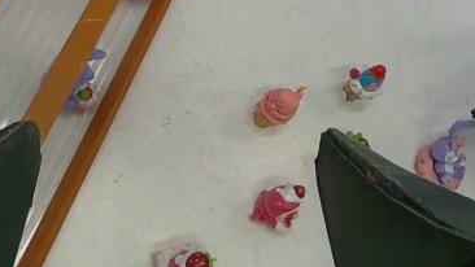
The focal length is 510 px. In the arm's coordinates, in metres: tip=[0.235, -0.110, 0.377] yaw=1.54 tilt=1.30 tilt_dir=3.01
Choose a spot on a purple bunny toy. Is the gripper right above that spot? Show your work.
Purple bunny toy: at (82, 99)
Spot straight below the gripper: (62, 241)
Gap right in the image ≈ 0.003 m
Gap up in the image ≈ 0.130 m
Image right, in the arm's axes = (cos(yaw), sin(yaw)) = (cos(1.54), sin(1.54)) = (0.031, 1.000)
Image up, in the arm's axes = (-sin(yaw), cos(yaw)) = (-1.000, 0.031)
Move = gap right × image right + gap up × image up = 0.003 × (0.031, 1.000) + 0.130 × (-1.000, 0.031) = (-0.130, 0.007) m
New position = tip + move = (0.235, -0.110) + (-0.130, 0.007) = (0.105, -0.103) m
Distance to move = √((-0.130)² + 0.007²) = 0.130 m
Lined up (within 0.02 m)? 0.130 ≥ 0.02, so no
